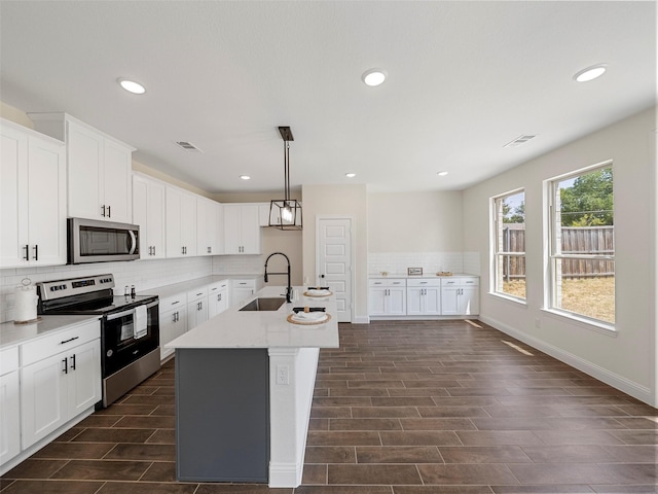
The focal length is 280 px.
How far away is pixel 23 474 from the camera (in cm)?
181

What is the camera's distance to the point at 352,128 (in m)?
2.81

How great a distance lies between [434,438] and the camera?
6.97 feet

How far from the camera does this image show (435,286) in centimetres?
552

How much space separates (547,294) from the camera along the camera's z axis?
3.75 m

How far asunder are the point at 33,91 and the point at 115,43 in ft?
3.47

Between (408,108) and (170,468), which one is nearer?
(170,468)

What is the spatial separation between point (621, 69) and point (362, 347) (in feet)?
12.3

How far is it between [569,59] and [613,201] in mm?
1864

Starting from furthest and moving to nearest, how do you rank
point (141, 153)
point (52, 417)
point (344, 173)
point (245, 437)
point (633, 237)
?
point (344, 173) > point (141, 153) > point (633, 237) > point (52, 417) > point (245, 437)

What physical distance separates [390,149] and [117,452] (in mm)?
3778

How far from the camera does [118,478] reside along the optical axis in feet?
5.89

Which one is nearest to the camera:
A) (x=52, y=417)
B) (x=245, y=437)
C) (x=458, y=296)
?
(x=245, y=437)

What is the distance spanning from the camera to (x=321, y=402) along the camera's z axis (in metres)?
2.62

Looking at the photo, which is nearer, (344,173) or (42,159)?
(42,159)

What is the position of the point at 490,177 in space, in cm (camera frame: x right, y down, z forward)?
(284, -122, 495)

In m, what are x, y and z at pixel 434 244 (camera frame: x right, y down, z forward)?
(2.29, -0.06, 6.12)

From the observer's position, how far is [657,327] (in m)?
2.44

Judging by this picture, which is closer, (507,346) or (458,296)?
(507,346)

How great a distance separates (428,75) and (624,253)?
262cm

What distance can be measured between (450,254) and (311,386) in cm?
462

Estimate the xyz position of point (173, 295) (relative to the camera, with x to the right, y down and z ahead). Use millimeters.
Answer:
(-2058, 645, 3727)

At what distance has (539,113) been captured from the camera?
99.9 inches
